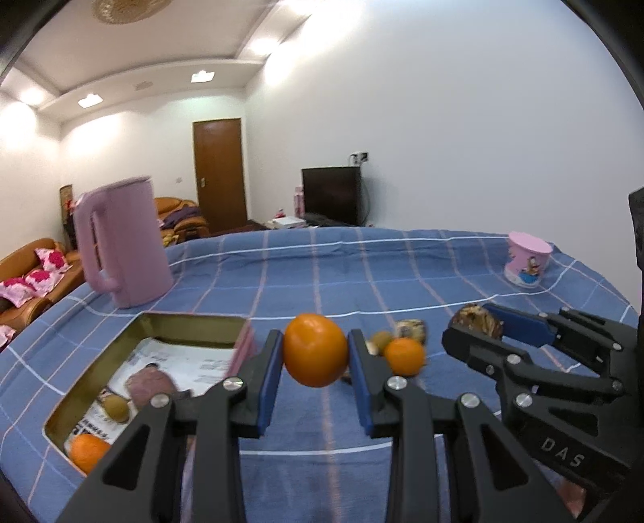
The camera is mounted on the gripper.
[INFO] distant one of pixel (453, 138), pixel (287, 172): Pixel (287, 172).
[INFO] range to pixel (221, 256): 0.45 metres.
[INFO] which farther pixel (221, 113) or pixel (179, 224): Pixel (221, 113).
[INFO] pixel (251, 197) depth estimate: 4.19 metres.
[INFO] pixel (265, 260) distance from lens: 0.44 metres.
